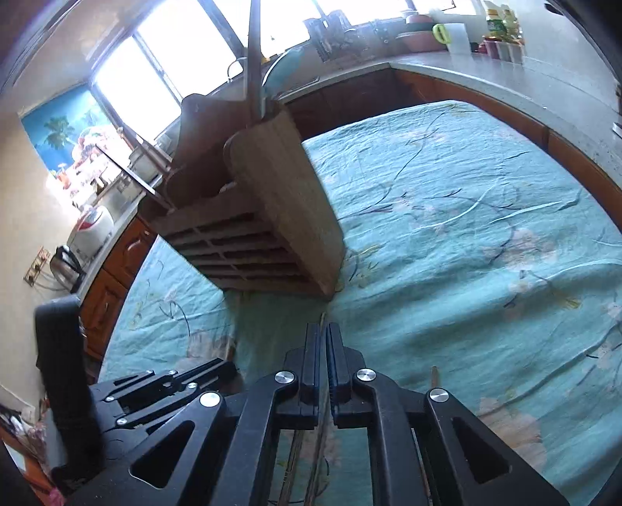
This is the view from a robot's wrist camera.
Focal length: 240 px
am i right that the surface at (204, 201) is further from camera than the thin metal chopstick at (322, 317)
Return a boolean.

False

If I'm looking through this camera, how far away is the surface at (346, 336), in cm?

About 16.4 centimetres

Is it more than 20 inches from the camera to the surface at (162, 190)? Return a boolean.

False

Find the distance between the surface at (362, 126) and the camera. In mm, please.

About 376 millimetres

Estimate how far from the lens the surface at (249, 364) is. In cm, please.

About 18.2 centimetres

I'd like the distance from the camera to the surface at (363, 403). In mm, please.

About 71 millimetres

